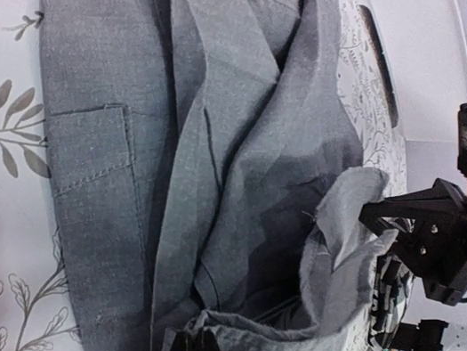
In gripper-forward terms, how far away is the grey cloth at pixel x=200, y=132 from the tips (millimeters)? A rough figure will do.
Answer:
65 millimetres
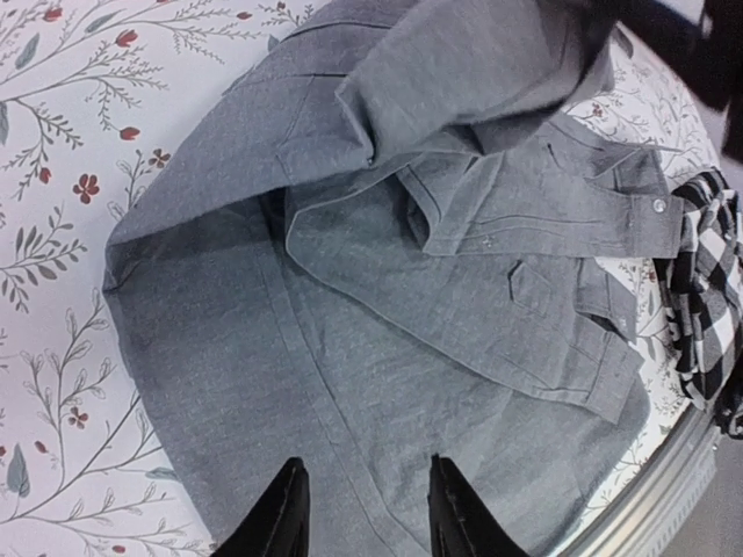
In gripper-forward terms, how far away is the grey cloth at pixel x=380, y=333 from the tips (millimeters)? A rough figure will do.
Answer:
119 millimetres
